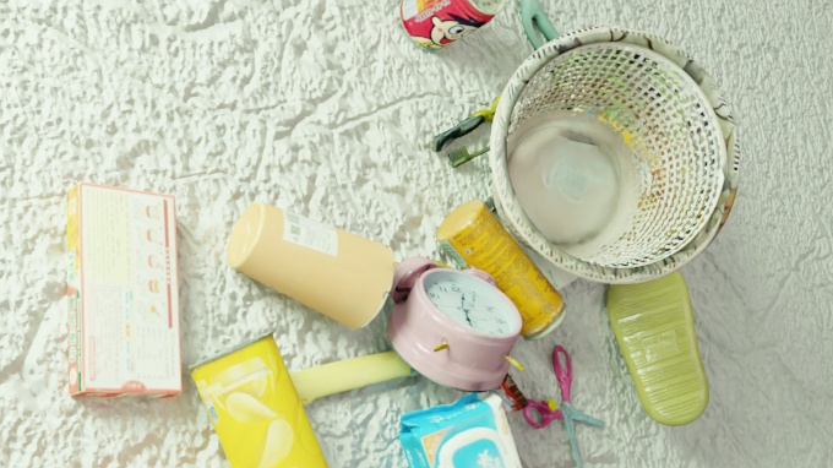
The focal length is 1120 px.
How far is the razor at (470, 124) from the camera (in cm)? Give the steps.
Edge pixels: (432, 145), (499, 103)
True size across the view: about 8.1 cm
Size in pixels = sqrt((499 - 432)^2 + (145 - 103)^2) = 79 px
Distance from the camera = focal length * true size / size in pixels = 1120 * 8.1 / 79 = 114.8 cm
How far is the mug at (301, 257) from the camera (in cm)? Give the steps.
Edge pixels: (235, 221), (387, 296)
True size across the view: about 14.0 cm
Size in pixels = sqrt((387 - 235)^2 + (296 - 221)^2) = 169 px
Distance from the camera = focal length * true size / size in pixels = 1120 * 14.0 / 169 = 92.8 cm
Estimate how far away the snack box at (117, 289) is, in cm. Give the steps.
Edge pixels: (123, 187), (123, 395)
True size across the view: about 15.4 cm
Size in pixels = 395 - 187 = 208 px
Distance from the camera = focal length * true size / size in pixels = 1120 * 15.4 / 208 = 82.9 cm
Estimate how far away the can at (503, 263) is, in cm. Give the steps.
Edge pixels: (450, 211), (555, 327)
True size across the view: about 15.3 cm
Size in pixels = sqrt((555 - 450)^2 + (327 - 211)^2) = 156 px
Distance from the camera = focal length * true size / size in pixels = 1120 * 15.3 / 156 = 109.8 cm
